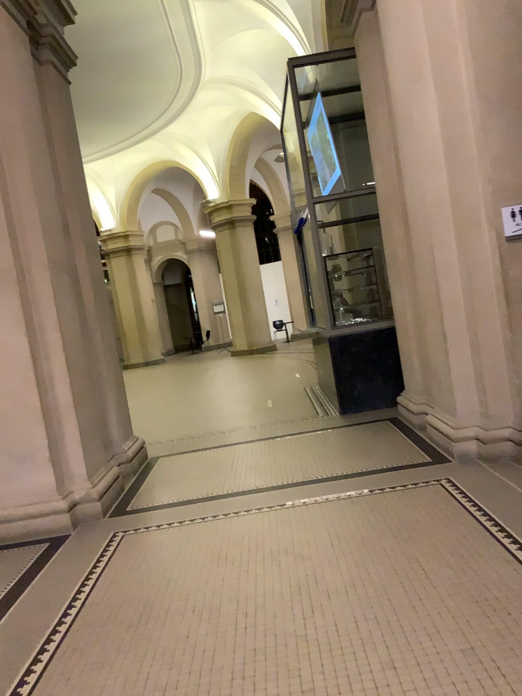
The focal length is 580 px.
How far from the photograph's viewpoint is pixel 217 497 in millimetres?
4418

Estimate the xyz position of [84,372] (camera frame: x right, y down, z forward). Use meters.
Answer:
(-1.46, 0.27, 4.84)

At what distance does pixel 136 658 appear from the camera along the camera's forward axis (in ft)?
8.15

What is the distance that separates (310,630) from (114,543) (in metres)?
1.80

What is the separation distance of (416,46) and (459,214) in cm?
131

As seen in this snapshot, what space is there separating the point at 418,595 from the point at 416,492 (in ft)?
4.33

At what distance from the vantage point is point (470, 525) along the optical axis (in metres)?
3.26

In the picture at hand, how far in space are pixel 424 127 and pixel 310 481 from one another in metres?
2.82

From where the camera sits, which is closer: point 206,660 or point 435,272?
point 206,660

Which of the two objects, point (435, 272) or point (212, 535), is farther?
point (435, 272)

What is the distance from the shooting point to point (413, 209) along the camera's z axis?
15.3 ft

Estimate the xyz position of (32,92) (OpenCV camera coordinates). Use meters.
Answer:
(-1.86, -2.03, 4.73)

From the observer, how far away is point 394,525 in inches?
135

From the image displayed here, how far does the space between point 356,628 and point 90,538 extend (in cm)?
222

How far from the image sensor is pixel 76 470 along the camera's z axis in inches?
177

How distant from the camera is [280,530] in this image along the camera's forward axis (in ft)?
11.9

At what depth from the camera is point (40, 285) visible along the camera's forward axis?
435cm

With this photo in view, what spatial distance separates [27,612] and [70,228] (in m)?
3.09

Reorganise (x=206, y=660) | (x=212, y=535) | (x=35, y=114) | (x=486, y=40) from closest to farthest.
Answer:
(x=206, y=660), (x=212, y=535), (x=486, y=40), (x=35, y=114)

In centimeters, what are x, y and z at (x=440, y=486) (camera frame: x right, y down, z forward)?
(121, 98, 390)

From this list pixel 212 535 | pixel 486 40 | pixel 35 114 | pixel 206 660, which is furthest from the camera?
pixel 35 114

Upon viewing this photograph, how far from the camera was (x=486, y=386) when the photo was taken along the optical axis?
14.3 feet
